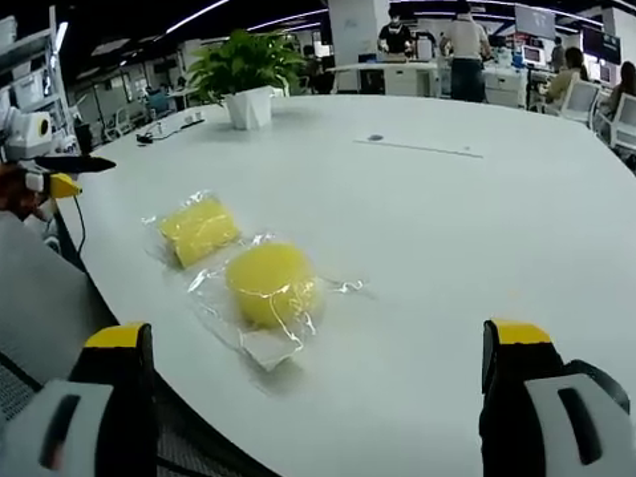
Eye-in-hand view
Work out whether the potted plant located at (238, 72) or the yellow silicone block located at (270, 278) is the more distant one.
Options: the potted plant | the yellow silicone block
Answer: the potted plant
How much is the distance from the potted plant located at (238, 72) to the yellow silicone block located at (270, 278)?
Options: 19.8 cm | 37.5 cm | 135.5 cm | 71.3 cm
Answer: 71.3 cm
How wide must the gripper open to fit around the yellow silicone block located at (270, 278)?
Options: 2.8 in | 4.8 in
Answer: 2.8 in
